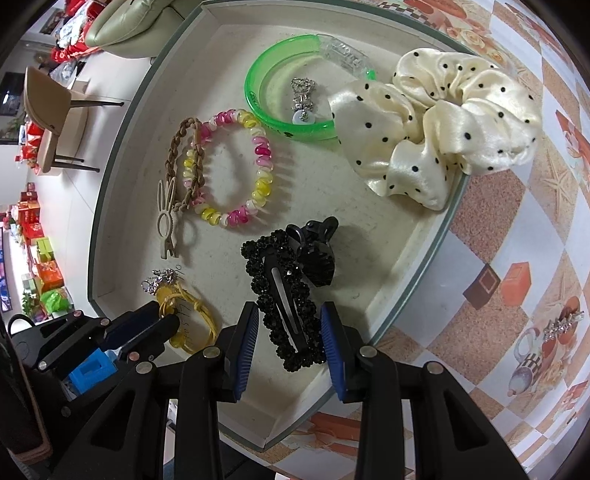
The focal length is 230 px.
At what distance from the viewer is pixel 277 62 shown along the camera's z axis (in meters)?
0.118

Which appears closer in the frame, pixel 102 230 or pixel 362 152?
pixel 362 152

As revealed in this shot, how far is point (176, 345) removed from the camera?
14.7 centimetres

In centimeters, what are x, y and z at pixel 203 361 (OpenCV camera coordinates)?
(-3.3, 4.4, 7.0)

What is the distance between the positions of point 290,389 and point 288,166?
0.484 feet

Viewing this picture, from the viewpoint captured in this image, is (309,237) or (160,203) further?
(160,203)

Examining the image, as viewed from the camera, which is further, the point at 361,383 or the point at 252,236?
the point at 252,236

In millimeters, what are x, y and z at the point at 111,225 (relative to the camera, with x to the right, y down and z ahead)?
(-158, -15, 151)

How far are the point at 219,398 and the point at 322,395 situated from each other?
0.211 ft

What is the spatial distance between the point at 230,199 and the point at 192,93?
9.9cm

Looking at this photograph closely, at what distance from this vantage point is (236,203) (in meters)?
0.133

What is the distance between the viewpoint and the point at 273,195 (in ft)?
0.418

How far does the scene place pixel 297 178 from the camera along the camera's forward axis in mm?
124

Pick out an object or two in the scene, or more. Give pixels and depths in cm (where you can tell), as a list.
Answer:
- silver clip [562,325]
- black beaded hair clip [283,292]: 12.0 cm
- green bangle [279,106]
- pink-yellow bead bracelet [235,165]
- cream dotted scrunchie [443,128]: 6.5 cm

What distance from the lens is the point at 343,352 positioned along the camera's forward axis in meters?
0.078

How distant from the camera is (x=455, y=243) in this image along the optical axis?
0.354ft

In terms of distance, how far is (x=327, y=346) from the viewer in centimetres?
9.4

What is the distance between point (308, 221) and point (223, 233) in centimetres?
5.7
